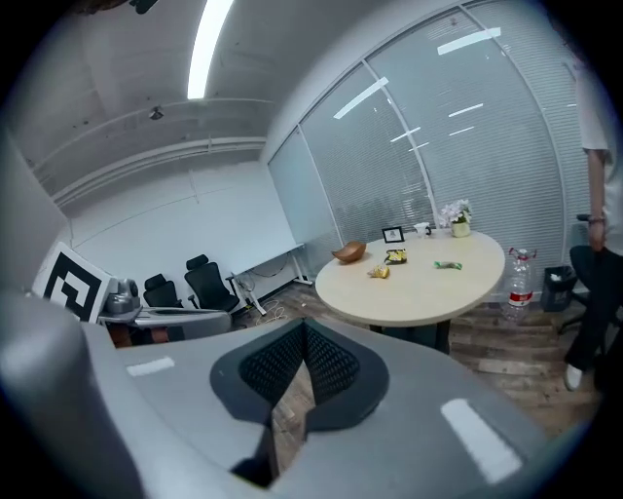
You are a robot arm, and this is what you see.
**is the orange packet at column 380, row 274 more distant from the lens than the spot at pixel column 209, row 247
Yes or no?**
no

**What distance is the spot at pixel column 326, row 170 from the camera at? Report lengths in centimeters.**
About 163cm.

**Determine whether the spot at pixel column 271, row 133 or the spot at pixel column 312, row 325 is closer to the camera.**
It looks like the spot at pixel column 312, row 325 is nearer.

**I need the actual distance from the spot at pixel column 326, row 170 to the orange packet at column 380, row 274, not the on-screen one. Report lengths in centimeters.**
My estimate is 147cm.

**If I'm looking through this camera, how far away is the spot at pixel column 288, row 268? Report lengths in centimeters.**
About 268cm.

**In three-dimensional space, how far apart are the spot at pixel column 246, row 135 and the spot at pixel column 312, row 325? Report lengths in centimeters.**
It comes to 321cm.

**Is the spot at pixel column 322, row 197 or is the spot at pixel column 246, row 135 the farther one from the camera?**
My answer is the spot at pixel column 246, row 135.

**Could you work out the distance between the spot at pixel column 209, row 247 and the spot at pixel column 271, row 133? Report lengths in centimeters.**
approx 212cm

